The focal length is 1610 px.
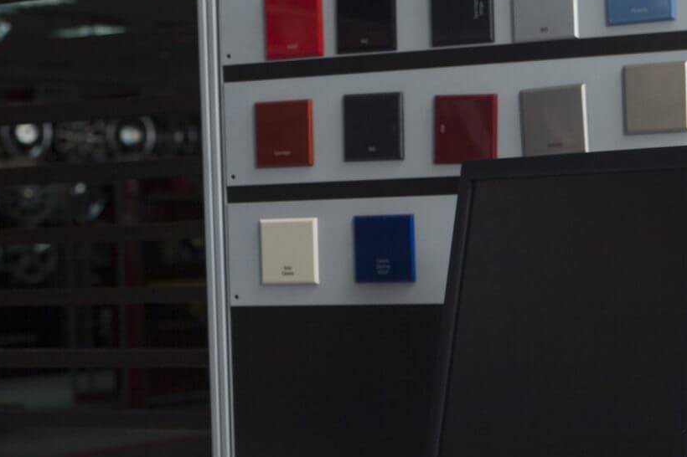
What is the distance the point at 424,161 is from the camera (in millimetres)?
2394

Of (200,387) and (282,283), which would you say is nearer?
(282,283)

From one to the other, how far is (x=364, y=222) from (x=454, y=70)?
255 mm

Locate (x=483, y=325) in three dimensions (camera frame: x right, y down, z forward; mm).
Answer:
(172, 120, 2010)

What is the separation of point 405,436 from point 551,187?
60cm

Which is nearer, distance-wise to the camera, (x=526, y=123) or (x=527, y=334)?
(x=527, y=334)

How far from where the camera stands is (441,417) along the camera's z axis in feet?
6.65

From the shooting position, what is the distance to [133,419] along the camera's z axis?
316cm

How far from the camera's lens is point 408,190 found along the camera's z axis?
2.40 meters

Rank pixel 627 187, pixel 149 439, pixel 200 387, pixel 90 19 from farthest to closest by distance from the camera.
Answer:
pixel 90 19, pixel 200 387, pixel 149 439, pixel 627 187

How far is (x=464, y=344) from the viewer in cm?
203

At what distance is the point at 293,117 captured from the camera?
2.47 metres

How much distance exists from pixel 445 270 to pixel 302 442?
359 millimetres

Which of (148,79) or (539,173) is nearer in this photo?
(539,173)

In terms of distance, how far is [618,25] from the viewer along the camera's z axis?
7.48ft

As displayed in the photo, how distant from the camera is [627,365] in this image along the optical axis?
1817 mm

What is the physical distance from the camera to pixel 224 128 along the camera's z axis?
253 cm

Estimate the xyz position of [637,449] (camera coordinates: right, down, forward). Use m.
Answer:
(0.32, 0.24, 1.78)

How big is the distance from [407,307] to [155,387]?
9.17m

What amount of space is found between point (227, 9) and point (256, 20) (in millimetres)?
54

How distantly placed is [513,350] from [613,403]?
0.59ft

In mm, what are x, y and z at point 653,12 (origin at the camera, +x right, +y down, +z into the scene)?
(412, -287, 2252)

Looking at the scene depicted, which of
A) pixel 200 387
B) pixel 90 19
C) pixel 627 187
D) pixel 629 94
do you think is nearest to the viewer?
pixel 627 187
